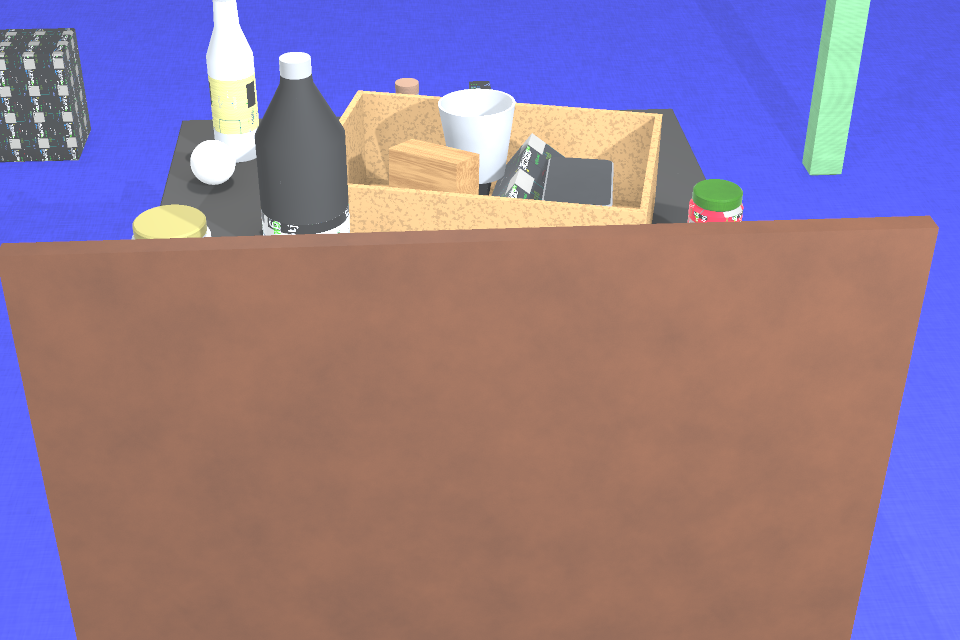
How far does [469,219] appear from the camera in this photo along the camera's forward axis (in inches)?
58.14

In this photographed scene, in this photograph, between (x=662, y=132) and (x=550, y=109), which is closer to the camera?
(x=550, y=109)

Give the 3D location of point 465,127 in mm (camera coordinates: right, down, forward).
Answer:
(-17, -223, 1579)

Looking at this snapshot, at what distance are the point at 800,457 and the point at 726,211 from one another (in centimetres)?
41.2

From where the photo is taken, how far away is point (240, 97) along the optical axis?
1756 millimetres

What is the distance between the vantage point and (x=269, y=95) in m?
3.856

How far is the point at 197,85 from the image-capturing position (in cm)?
391.3

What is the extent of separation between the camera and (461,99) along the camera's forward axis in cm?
164.5

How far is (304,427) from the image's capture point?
1.117m

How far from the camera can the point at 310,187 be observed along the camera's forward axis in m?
1.315

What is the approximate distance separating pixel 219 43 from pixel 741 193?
0.688m

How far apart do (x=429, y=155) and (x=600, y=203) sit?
0.213m

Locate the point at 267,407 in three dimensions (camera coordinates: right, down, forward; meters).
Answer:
(-0.172, 0.071, 1.104)

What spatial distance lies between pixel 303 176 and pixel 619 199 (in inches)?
21.01

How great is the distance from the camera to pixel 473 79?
156.13 inches

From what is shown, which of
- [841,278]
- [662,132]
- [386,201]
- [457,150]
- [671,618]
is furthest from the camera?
[662,132]

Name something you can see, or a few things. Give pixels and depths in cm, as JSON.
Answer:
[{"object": "block", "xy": [433, 168], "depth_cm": 155.6}, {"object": "phone", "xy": [579, 181], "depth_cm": 154.9}]

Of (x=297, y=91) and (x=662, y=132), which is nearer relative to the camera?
(x=297, y=91)
